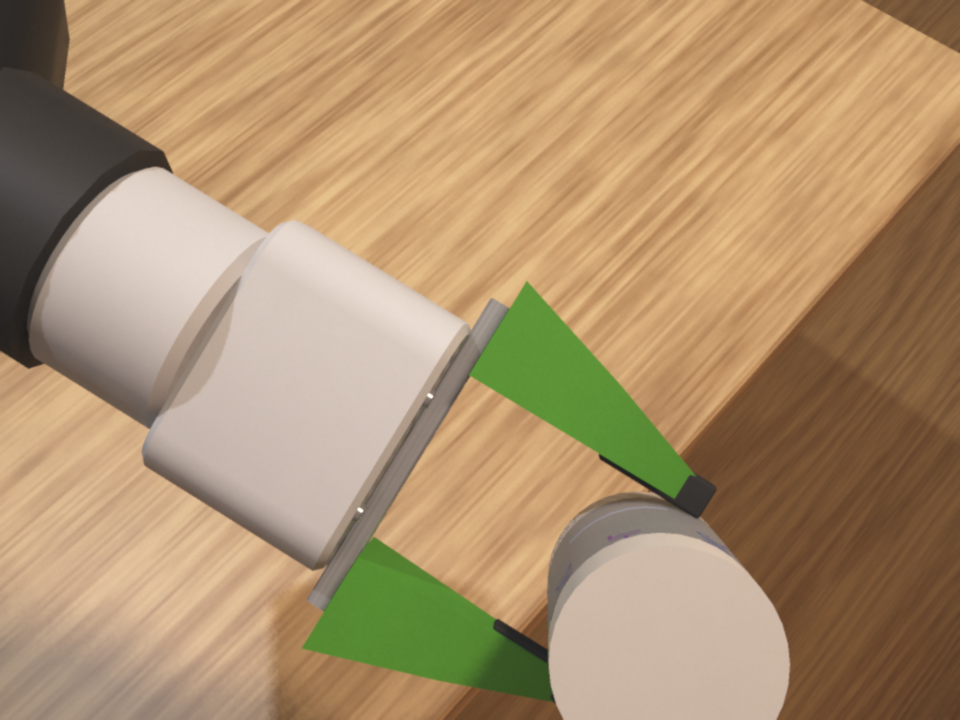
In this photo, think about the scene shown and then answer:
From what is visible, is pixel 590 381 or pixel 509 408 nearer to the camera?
pixel 590 381

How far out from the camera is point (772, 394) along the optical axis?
4.342ft

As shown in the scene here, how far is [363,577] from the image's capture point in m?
0.290

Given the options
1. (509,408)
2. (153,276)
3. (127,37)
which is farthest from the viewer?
(127,37)

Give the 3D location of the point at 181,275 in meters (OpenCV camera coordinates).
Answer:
(-0.073, -0.021, 0.276)

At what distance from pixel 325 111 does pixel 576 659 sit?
20.98 inches

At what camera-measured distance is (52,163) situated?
0.277 metres

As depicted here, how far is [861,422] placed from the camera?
51.31 inches

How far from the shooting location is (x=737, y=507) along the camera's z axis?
1.253 meters

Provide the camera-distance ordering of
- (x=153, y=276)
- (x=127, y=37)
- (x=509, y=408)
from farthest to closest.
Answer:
1. (x=127, y=37)
2. (x=509, y=408)
3. (x=153, y=276)

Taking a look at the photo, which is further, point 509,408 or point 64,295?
point 509,408

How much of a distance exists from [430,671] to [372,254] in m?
0.393

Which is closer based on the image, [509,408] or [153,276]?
[153,276]

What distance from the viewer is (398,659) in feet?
0.963

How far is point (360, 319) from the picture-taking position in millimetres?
281

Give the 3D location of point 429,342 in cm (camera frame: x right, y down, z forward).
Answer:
(-1.3, -0.4, 28.1)

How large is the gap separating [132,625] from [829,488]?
90.6cm

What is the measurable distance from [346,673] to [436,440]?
0.422 feet

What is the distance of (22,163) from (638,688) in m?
0.190

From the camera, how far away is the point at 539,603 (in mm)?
552

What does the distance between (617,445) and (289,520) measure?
8.5 centimetres

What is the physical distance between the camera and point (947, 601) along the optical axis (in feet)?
3.924

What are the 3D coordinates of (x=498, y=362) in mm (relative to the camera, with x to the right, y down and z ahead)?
(5, 1, 287)
